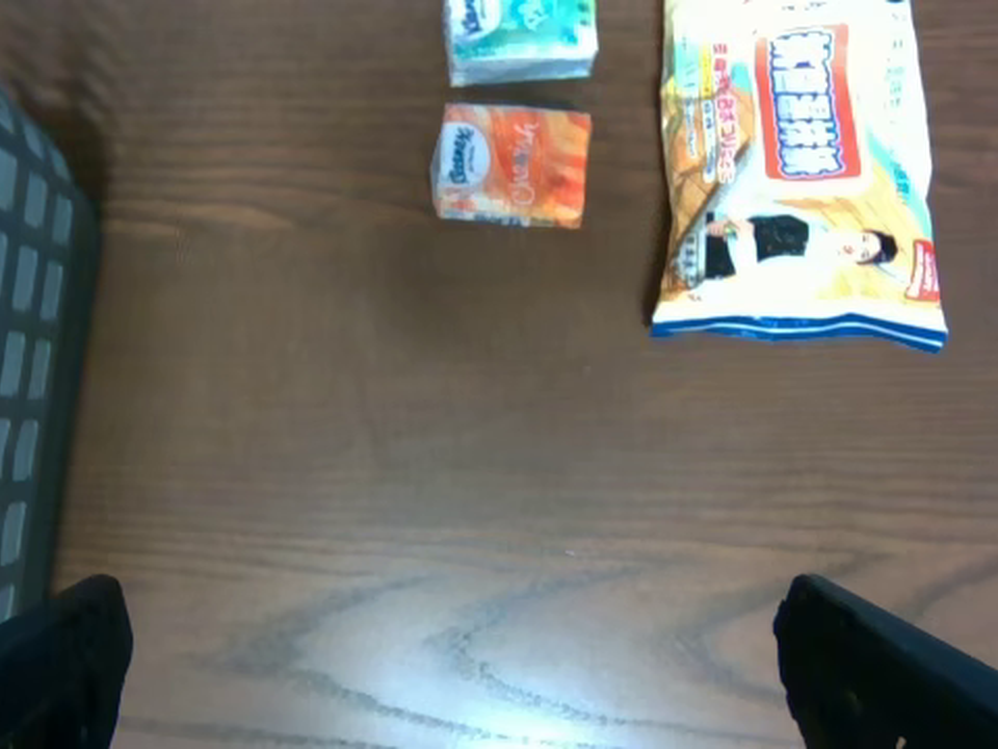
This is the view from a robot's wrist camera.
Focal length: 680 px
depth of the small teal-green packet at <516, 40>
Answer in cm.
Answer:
roughly 33.3 cm
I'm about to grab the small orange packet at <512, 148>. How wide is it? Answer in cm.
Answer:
roughly 7.3 cm
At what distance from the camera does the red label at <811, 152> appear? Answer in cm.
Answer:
roughly 31.0 cm
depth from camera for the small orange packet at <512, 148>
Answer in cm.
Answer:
roughly 32.8 cm
